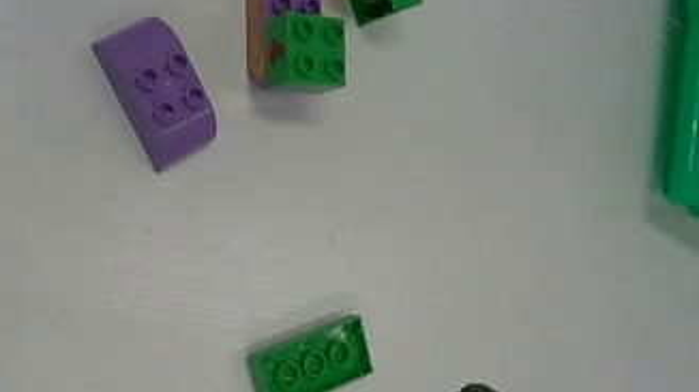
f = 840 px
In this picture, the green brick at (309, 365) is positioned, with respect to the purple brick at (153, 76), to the right.
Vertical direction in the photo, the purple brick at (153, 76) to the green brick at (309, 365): down.
